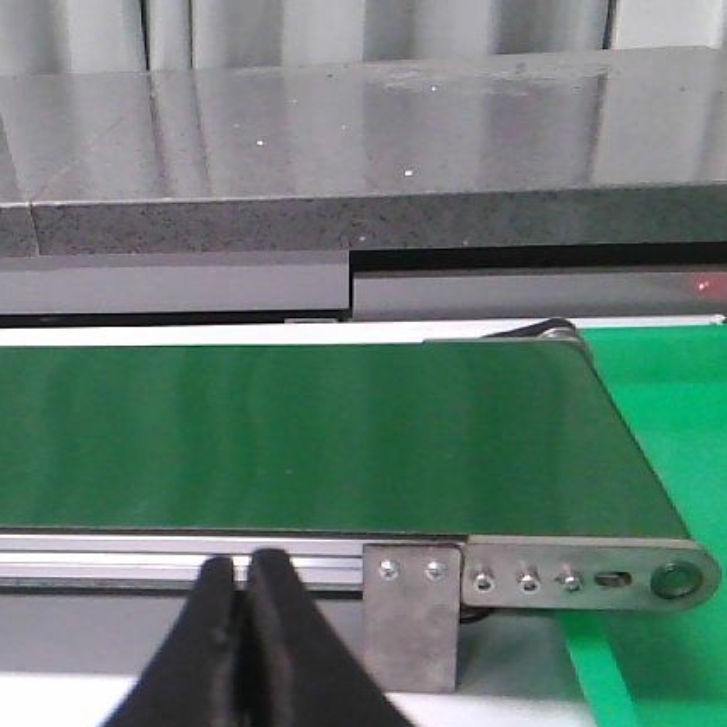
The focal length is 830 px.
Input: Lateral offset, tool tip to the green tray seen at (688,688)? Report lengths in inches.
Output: 6.3 inches to the right
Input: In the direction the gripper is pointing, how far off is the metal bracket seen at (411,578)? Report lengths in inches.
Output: 5.8 inches
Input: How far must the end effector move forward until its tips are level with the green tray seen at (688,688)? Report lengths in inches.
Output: 5.7 inches
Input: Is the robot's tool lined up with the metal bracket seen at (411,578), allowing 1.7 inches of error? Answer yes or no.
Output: No
